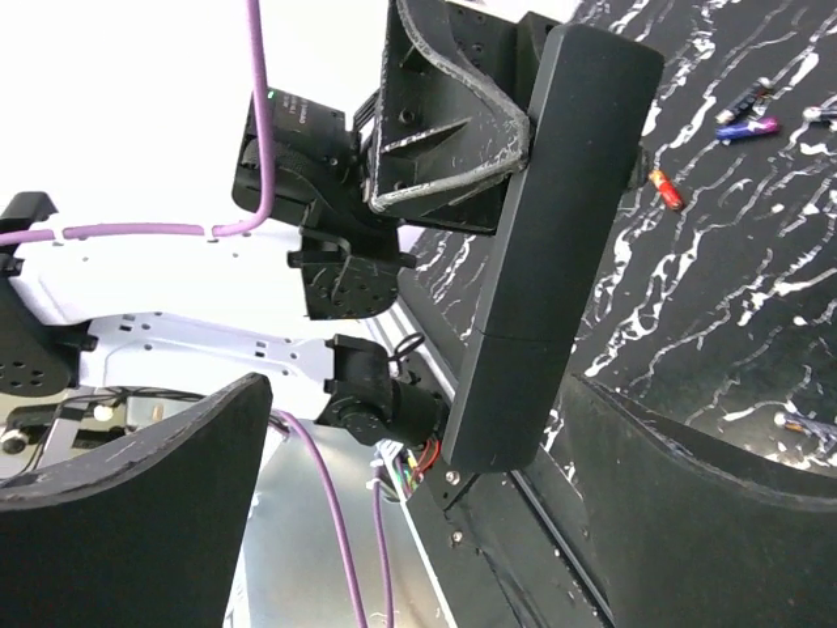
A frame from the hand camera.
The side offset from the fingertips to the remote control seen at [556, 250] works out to 2 in to the right.
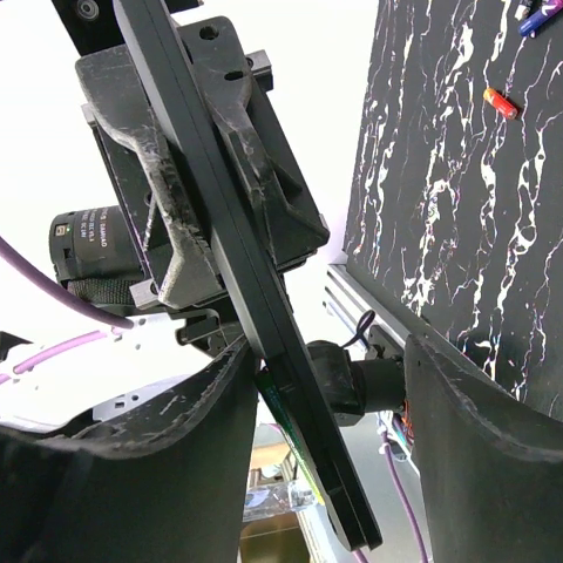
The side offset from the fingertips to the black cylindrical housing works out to 5 in to the left.
